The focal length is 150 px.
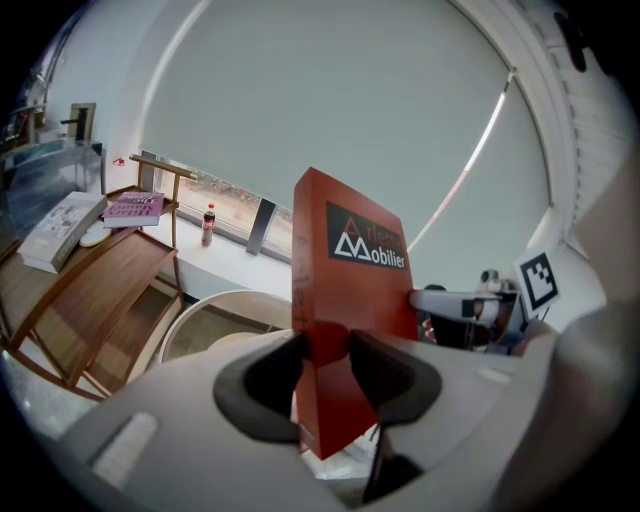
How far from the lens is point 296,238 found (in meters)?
0.117

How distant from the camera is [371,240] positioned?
13.7cm

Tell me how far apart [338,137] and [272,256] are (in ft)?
2.462

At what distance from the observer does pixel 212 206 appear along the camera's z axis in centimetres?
61.0

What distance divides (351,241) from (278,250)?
0.874 meters

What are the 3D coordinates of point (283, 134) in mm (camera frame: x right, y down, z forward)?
(-172, -509, 517)

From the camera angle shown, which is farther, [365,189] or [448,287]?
[448,287]

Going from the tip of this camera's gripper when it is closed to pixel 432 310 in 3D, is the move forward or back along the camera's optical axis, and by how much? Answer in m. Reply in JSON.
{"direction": "forward", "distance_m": 0.030}

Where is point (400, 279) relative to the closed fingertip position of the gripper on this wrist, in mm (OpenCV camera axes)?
(72, -28, 38)

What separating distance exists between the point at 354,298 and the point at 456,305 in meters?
0.112

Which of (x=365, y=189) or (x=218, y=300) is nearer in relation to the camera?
(x=218, y=300)

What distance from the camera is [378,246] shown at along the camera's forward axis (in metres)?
0.141

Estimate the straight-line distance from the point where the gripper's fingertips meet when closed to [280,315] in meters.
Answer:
0.649

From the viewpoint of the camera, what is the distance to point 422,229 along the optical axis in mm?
798

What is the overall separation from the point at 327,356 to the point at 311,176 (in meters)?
0.142

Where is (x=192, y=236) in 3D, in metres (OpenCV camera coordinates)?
(-0.754, -0.110, 0.692)

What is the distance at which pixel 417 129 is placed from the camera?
510 mm

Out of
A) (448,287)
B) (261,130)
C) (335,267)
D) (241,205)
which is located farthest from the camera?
(448,287)

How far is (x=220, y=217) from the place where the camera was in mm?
847

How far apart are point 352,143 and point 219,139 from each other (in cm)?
59.3

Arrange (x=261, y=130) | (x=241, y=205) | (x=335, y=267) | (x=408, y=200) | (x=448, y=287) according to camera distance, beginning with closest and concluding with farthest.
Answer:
(x=335, y=267)
(x=261, y=130)
(x=408, y=200)
(x=241, y=205)
(x=448, y=287)

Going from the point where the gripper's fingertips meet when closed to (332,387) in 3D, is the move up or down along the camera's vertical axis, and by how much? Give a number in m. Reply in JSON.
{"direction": "down", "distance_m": 0.042}

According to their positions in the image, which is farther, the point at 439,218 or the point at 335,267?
the point at 439,218

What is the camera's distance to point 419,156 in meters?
0.581

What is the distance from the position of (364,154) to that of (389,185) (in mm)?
192

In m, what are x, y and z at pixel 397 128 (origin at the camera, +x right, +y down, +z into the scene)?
(0.326, -0.572, 0.514)

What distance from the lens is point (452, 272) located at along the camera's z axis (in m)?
1.028
